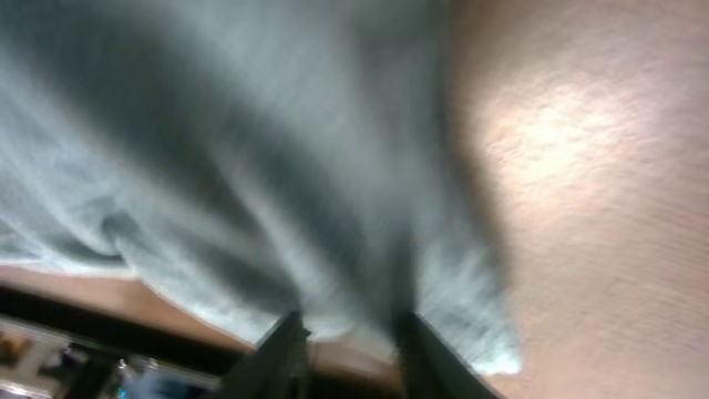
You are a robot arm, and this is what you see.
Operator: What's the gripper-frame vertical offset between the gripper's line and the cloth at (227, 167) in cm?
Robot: 4.0 up
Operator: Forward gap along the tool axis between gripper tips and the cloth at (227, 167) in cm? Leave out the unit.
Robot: 1.3
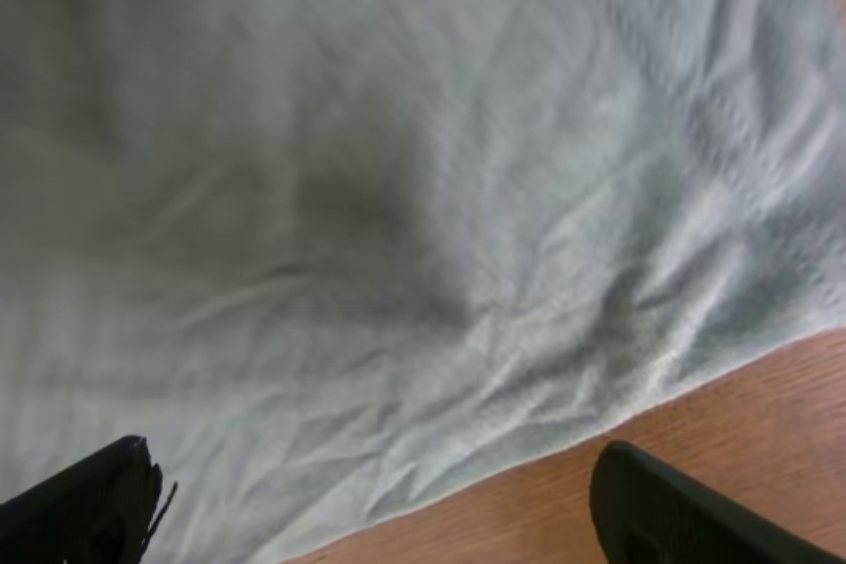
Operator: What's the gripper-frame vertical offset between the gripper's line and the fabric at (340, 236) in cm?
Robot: 2.7 up
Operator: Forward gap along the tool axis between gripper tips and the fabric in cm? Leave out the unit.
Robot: 4.7
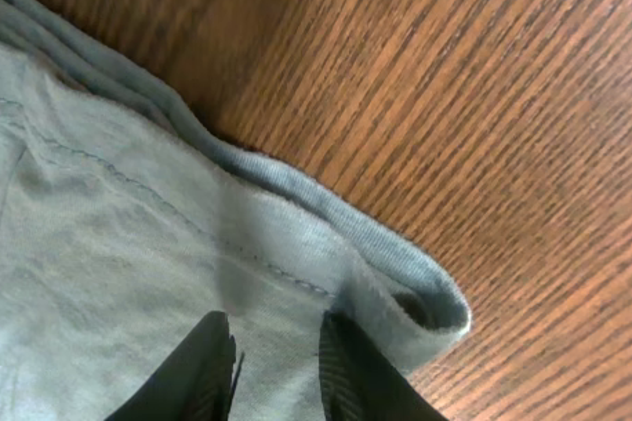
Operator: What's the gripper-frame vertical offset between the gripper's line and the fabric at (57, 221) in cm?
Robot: 1.2 up
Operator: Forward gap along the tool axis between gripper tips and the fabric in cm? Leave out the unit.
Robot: 2.6
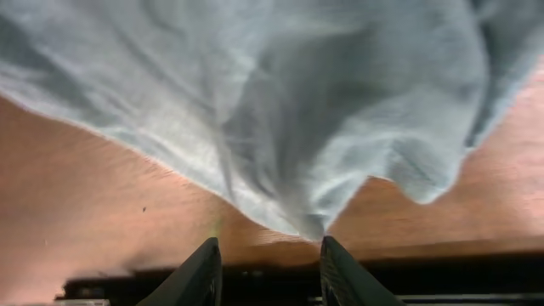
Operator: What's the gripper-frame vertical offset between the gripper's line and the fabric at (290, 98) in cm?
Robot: 4.3 up
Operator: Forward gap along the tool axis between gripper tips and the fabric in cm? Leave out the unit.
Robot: 3.9
